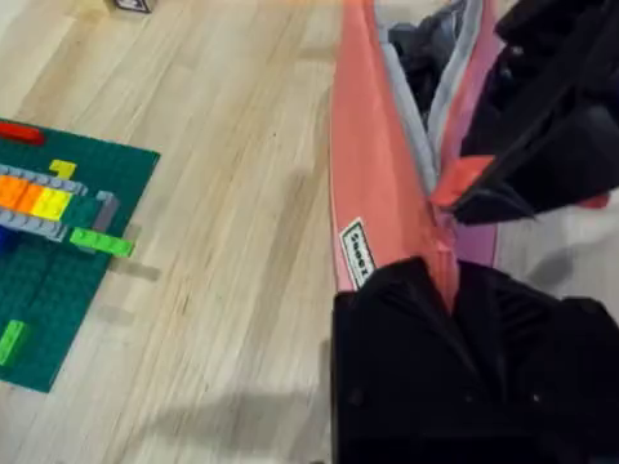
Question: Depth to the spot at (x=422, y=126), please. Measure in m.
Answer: The camera is 0.202 m from the spot at (x=422, y=126).

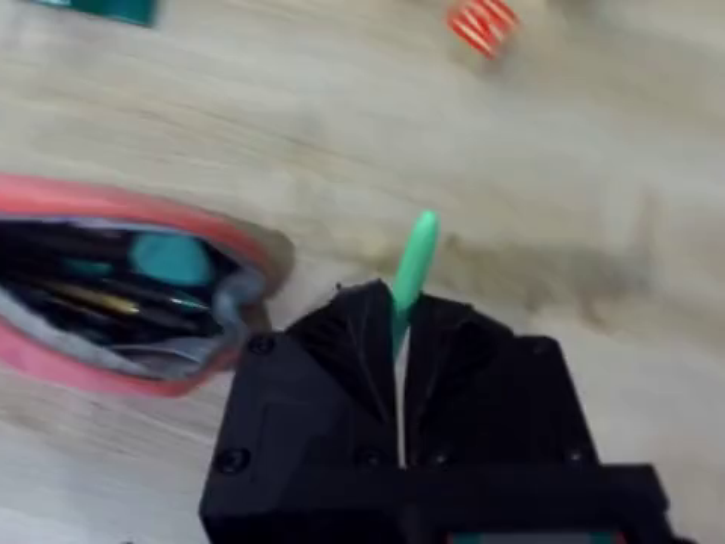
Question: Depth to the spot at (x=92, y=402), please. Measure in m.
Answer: The camera is 0.332 m from the spot at (x=92, y=402).

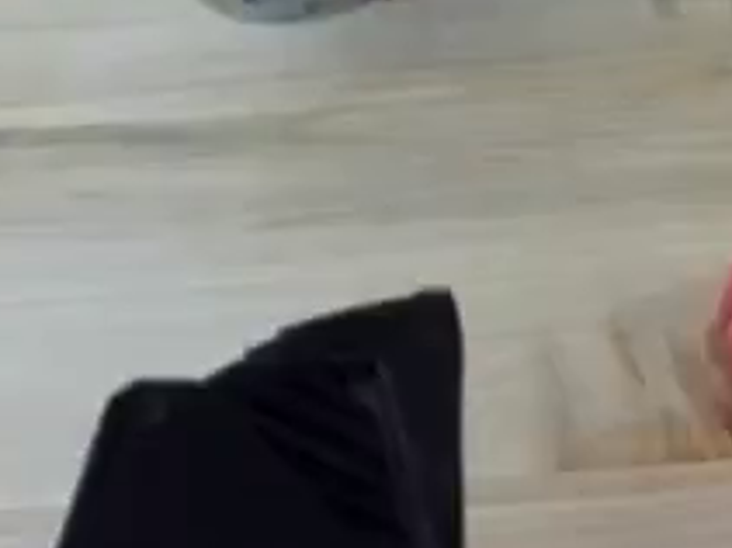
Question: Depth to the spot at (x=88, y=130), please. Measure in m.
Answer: The camera is 0.444 m from the spot at (x=88, y=130).

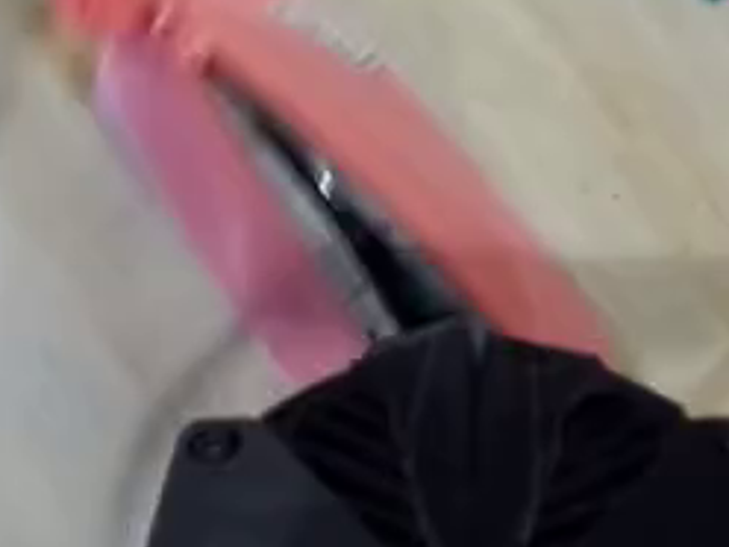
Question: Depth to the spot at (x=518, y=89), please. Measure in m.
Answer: The camera is 0.384 m from the spot at (x=518, y=89).

